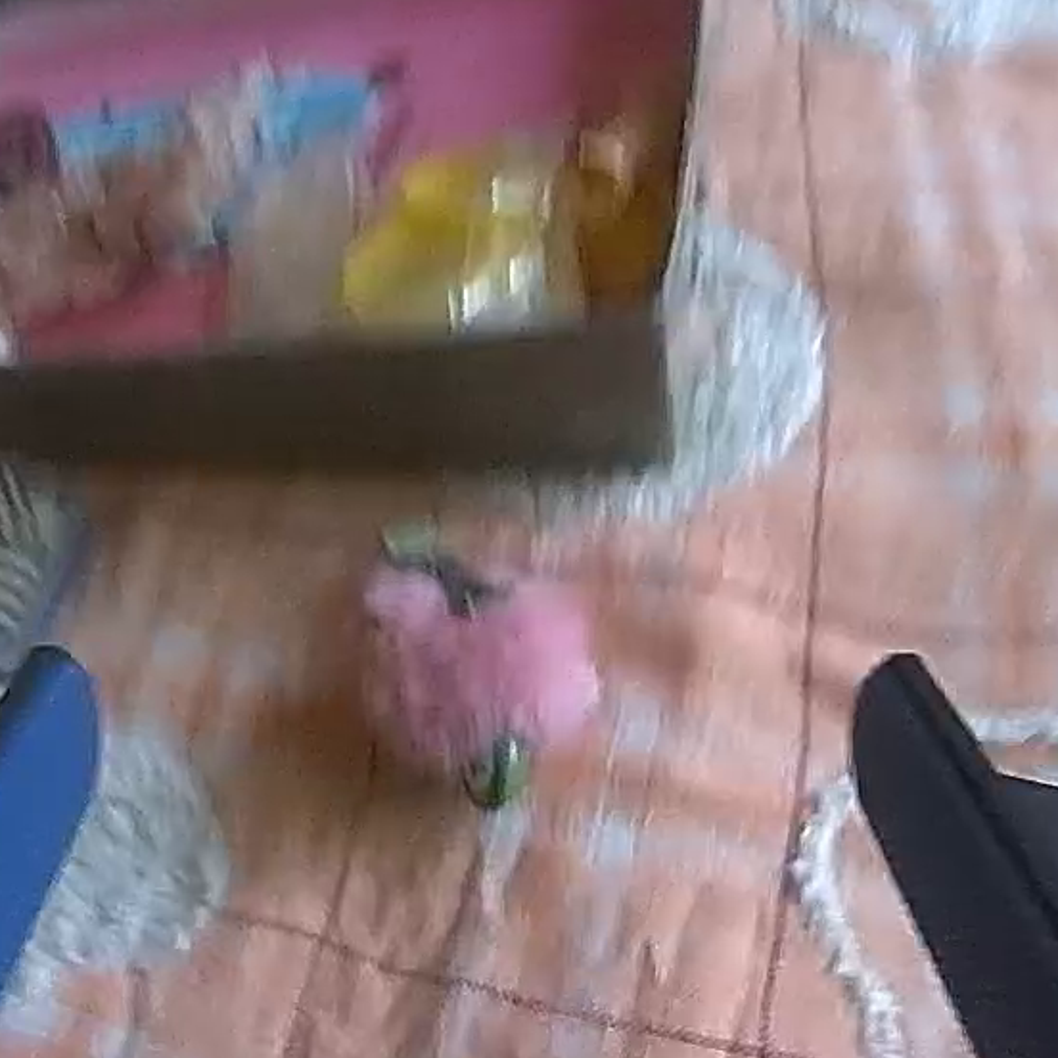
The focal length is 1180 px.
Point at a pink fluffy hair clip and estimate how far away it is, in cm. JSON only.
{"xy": [480, 679], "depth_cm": 18.1}
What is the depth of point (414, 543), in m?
0.22
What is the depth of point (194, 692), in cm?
22.2
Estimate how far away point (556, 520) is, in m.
0.23
